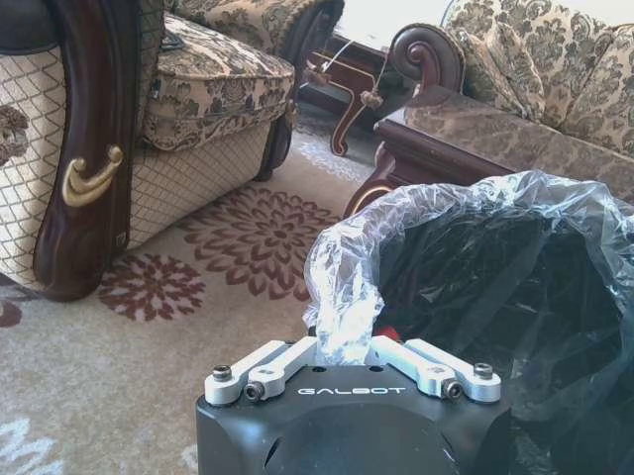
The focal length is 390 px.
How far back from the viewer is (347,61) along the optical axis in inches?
65.78

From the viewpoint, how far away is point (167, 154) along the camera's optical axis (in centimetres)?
79.9

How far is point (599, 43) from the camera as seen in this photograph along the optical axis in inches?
71.03

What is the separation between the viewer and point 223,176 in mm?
1091

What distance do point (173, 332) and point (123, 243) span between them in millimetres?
214

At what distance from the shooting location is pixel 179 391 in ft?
2.176

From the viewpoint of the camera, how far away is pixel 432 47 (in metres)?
1.488

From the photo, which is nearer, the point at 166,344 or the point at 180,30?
the point at 166,344

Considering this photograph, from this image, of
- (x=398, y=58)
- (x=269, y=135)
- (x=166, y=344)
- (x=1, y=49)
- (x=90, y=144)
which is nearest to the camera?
(x=1, y=49)

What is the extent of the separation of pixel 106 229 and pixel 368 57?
4.388ft

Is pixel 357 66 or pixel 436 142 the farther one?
pixel 357 66

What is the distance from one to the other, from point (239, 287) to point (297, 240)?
0.295 metres

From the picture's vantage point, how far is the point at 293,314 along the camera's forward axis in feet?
2.972

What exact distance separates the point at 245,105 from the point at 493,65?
45.87 inches

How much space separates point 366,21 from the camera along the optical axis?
7.575 feet

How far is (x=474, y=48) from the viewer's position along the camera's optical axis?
60.11 inches

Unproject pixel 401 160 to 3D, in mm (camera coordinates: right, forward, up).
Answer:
(121, 572, 122)

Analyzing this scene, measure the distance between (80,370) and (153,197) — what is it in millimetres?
360

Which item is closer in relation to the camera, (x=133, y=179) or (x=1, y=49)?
(x=1, y=49)

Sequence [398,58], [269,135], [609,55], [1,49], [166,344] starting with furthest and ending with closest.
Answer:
[609,55]
[398,58]
[269,135]
[166,344]
[1,49]

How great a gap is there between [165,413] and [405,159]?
54.6cm

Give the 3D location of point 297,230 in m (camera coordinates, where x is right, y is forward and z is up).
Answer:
(-0.066, 1.212, 0.042)

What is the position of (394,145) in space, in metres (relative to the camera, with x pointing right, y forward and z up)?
(0.107, 0.552, 0.139)
